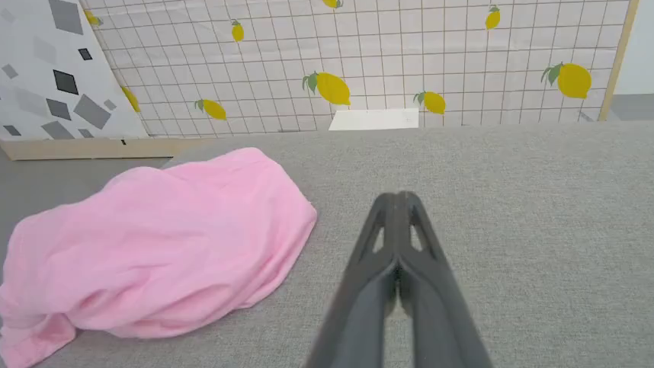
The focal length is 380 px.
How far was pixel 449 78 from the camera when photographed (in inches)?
34.33

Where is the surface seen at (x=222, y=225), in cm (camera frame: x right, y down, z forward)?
(-7.1, 2.8, 26.8)

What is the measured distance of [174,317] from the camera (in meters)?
0.247

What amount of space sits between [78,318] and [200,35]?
0.844m

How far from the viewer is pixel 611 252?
241 mm

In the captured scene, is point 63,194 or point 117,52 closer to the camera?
point 117,52

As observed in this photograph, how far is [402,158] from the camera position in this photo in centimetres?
38.9

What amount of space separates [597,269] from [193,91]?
3.374 feet

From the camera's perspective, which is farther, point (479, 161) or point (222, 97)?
point (222, 97)

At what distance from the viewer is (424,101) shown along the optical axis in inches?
36.41

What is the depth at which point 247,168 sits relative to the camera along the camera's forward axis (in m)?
0.314

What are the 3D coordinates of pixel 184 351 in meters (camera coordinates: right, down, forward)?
(-0.093, 0.110, 0.259)

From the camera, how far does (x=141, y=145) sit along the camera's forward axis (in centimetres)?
121.4

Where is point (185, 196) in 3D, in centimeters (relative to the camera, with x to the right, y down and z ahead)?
(-9.8, 0.9, 27.7)

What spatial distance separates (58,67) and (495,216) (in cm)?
122.0

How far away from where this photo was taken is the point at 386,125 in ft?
2.959

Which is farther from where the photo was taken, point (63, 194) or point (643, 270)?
point (63, 194)

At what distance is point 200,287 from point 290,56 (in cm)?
78.2

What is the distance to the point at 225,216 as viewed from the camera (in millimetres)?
273

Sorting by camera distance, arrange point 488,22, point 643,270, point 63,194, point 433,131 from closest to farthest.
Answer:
point 643,270 < point 433,131 < point 488,22 < point 63,194

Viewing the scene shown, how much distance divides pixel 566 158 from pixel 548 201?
3.06 inches

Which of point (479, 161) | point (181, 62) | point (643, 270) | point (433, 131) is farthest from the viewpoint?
point (181, 62)

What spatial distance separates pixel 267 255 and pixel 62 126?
1.241 m
